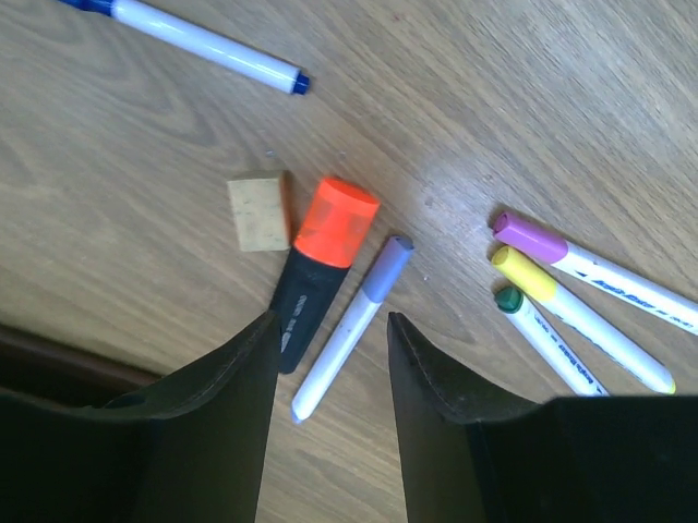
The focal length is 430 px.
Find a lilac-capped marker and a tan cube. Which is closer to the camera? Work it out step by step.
Lilac-capped marker: pixel (349, 331), depth ~ 20.9 cm
Tan cube: pixel (259, 214), depth ~ 17.9 cm
Depths: 17.9 < 20.9
Answer: tan cube
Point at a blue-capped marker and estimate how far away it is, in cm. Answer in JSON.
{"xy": [206, 44], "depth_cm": 15.4}
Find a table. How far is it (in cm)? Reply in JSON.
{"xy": [524, 98], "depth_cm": 16.4}
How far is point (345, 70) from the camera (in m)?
0.162
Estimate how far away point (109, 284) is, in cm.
21.5
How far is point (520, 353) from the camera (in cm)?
22.1
